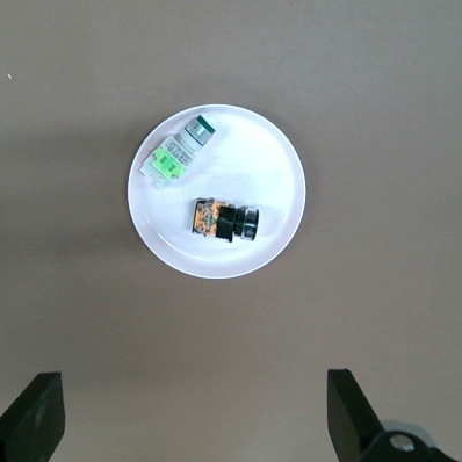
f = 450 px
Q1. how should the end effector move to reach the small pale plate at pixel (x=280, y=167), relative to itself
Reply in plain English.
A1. Expressed in the hand's own frame, the displacement to the small pale plate at pixel (x=280, y=167) is 2.9 inches right, 2.9 inches up and 12.5 inches forward.

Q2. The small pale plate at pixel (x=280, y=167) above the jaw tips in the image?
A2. Yes.

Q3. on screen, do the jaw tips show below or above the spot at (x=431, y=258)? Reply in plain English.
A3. In the image, the jaw tips are below the spot at (x=431, y=258).

